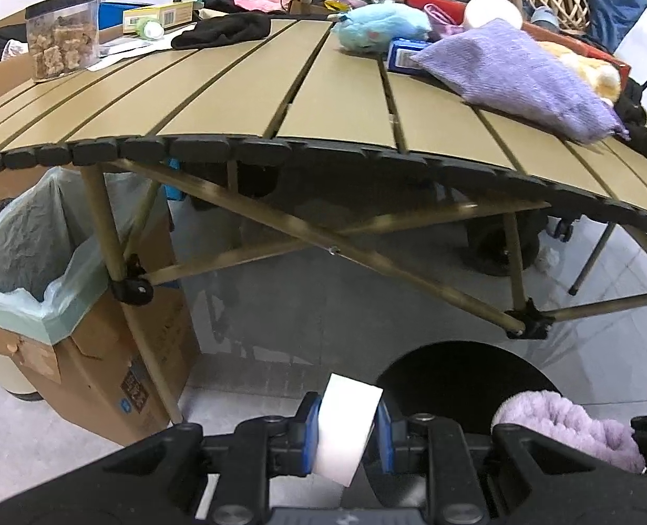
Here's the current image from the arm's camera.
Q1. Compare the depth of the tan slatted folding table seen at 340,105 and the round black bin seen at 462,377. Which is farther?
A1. the round black bin

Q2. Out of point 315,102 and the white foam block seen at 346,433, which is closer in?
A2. the white foam block seen at 346,433

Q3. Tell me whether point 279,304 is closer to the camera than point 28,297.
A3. no

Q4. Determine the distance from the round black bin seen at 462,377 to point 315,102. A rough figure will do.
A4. approximately 0.31m

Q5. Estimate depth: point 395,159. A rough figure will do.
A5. approximately 0.16m

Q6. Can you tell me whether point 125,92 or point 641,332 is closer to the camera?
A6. point 125,92

